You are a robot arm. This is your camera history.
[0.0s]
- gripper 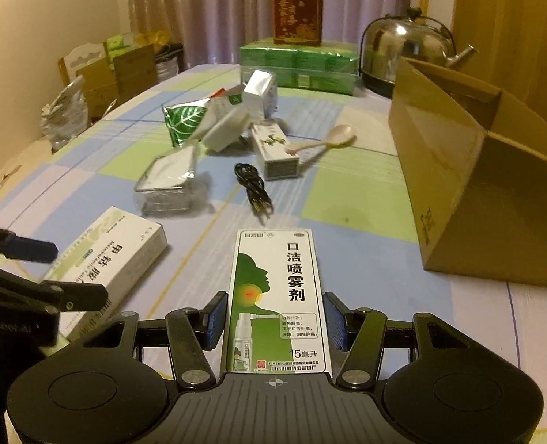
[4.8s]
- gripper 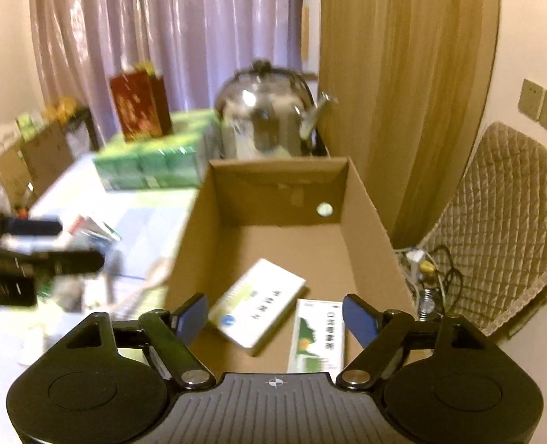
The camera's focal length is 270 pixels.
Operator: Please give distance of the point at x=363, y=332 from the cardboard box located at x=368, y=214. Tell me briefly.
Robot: 23.4 centimeters or so.
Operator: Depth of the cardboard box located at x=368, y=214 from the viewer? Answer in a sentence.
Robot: The camera is 31.8 centimeters from the cardboard box located at x=368, y=214.
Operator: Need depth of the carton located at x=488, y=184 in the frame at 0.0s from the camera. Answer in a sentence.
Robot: The depth is 14.1 centimeters.
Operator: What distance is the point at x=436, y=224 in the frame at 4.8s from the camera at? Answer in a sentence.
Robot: It's 75.7 centimeters away.
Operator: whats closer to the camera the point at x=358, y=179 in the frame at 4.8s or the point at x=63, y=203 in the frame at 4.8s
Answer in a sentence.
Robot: The point at x=358, y=179 in the frame at 4.8s is nearer the lens.
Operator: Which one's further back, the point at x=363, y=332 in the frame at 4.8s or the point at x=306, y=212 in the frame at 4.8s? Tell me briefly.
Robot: Farther: the point at x=306, y=212 in the frame at 4.8s
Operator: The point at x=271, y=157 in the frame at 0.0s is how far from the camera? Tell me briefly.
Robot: Roughly 29.0 centimeters from the viewpoint.
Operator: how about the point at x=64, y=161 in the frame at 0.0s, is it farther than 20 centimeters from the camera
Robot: yes
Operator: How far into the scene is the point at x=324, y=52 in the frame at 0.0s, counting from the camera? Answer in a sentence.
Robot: The camera is 49.1 centimeters from the point at x=324, y=52 in the frame at 0.0s.
